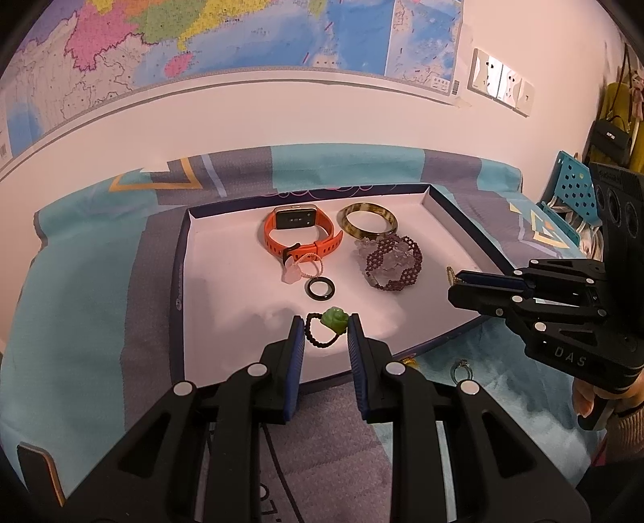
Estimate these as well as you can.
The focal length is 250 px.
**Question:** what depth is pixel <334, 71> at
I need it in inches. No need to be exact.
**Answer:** 10

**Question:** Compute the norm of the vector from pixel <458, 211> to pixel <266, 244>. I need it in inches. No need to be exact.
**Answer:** 9

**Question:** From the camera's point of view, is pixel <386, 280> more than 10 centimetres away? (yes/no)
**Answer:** Yes

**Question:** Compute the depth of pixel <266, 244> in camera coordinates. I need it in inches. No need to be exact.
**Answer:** 9

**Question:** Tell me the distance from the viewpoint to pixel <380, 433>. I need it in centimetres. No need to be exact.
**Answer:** 12

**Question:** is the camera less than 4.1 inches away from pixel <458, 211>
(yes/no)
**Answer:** No

